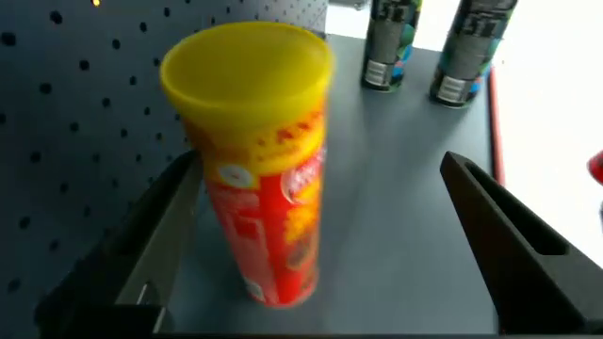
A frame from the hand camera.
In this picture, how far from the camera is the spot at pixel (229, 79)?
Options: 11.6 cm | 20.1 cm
11.6 cm
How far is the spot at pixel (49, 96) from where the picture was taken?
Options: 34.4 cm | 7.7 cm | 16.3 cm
16.3 cm
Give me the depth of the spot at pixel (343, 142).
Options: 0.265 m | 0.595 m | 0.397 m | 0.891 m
0.397 m
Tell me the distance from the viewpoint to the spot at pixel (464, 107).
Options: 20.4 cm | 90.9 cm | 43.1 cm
43.1 cm
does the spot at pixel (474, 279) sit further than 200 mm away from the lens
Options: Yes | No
Yes
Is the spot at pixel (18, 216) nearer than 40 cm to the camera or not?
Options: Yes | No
Yes
